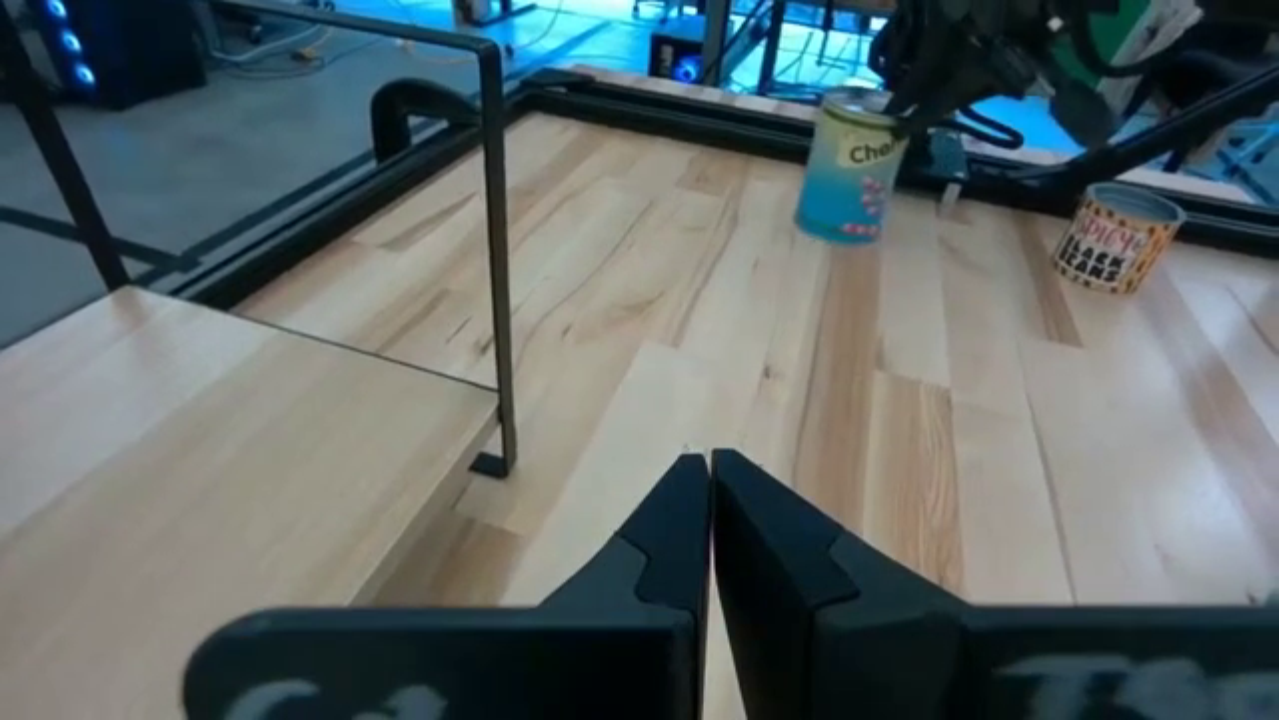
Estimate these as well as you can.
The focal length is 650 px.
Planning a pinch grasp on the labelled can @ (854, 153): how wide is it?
6.2 cm

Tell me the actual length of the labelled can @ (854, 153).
10.8 cm

